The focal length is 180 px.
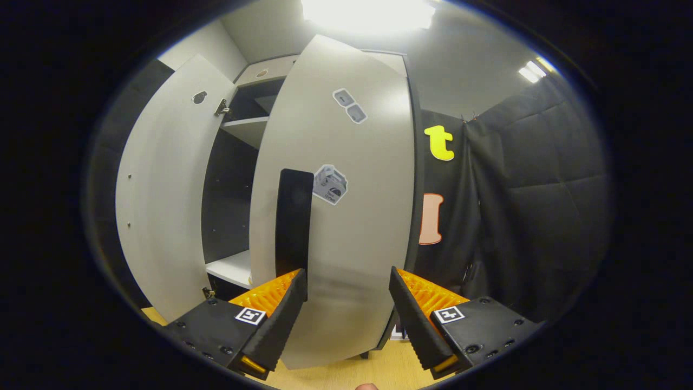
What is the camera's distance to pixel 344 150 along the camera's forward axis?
26.8 centimetres

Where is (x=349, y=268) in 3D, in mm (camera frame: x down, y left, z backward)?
(129, -2, -263)

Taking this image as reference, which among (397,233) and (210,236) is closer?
(397,233)

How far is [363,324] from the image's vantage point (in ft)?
0.86

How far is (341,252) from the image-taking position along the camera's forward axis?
0.862ft

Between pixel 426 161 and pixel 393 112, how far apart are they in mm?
713

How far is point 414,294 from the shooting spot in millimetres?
96

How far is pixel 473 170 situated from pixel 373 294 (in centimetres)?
98.9

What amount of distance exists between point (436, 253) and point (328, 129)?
90.6cm

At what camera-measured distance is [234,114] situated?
1.288 feet

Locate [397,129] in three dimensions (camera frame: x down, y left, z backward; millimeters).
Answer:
(-143, -90, -282)

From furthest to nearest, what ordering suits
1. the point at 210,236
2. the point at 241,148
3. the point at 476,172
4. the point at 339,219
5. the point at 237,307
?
the point at 476,172, the point at 241,148, the point at 210,236, the point at 339,219, the point at 237,307

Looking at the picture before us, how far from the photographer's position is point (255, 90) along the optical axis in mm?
403

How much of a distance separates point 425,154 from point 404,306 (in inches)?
38.60

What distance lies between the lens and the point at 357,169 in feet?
0.89

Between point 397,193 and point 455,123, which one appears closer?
point 397,193

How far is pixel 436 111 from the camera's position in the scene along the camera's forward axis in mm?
951

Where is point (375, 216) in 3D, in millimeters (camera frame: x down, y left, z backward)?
(31, -43, -270)

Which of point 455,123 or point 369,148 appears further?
point 455,123

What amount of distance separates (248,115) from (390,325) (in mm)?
801

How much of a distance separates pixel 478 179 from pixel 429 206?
14.43 inches

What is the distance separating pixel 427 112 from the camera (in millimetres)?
950

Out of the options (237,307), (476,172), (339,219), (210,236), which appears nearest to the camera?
(237,307)
